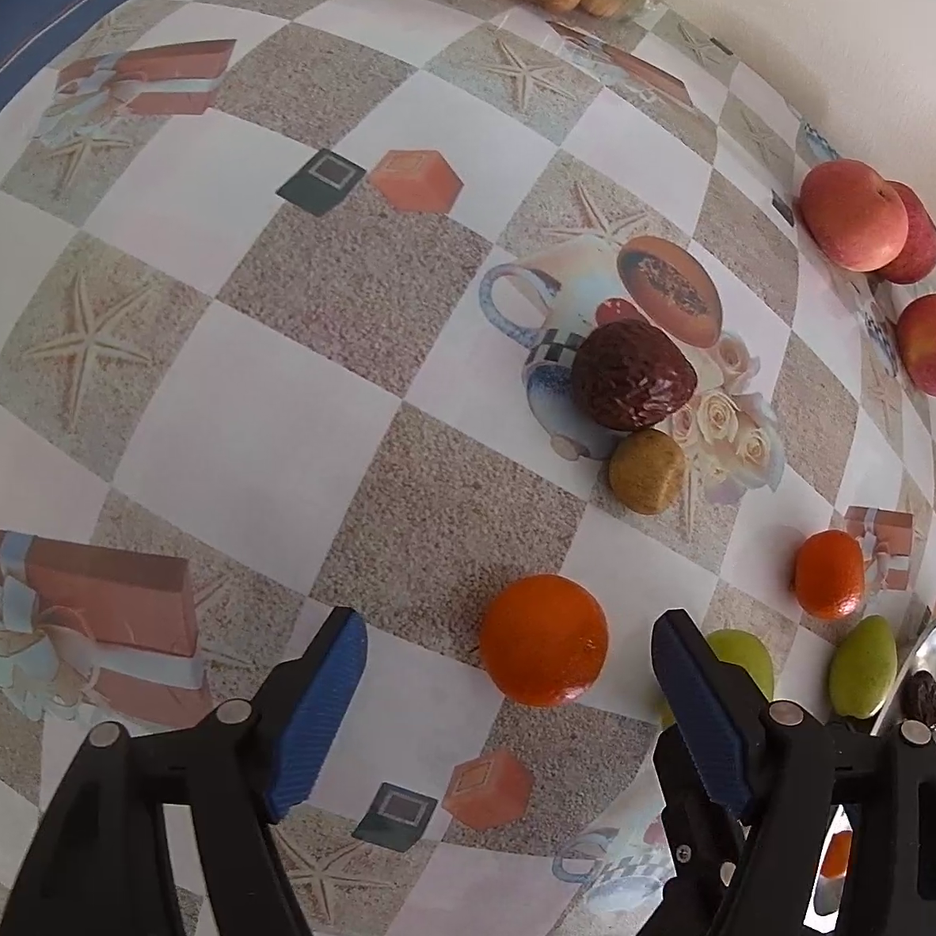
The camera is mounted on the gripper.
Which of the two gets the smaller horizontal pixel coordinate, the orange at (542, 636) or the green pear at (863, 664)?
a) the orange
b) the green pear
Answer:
a
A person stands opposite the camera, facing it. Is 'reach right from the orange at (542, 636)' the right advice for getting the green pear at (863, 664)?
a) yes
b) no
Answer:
b
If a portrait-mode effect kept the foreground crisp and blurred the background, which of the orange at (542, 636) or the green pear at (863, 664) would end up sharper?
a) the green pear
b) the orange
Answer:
b
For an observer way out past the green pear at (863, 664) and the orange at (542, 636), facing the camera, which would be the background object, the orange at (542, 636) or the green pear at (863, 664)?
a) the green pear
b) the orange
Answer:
b
